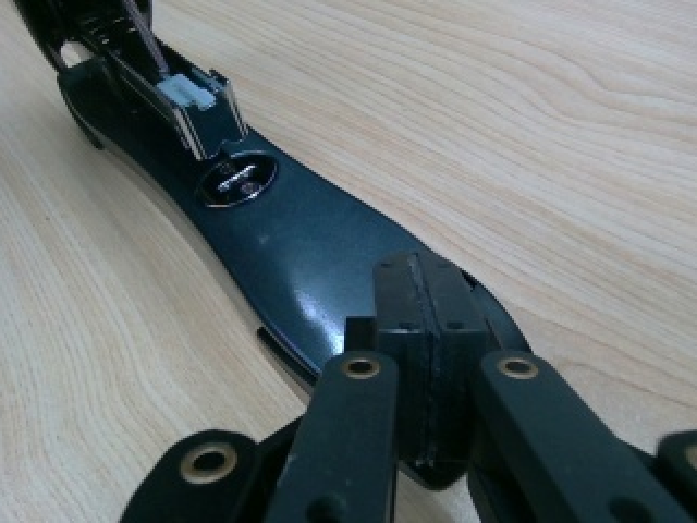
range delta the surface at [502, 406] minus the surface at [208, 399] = -6.6 centimetres
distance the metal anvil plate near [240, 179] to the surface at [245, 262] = 3.2 centimetres
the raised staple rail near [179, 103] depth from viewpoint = 14.1 centimetres
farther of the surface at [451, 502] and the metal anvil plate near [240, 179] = the metal anvil plate near [240, 179]
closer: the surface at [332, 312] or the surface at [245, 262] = the surface at [332, 312]
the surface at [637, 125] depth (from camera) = 16.8 centimetres
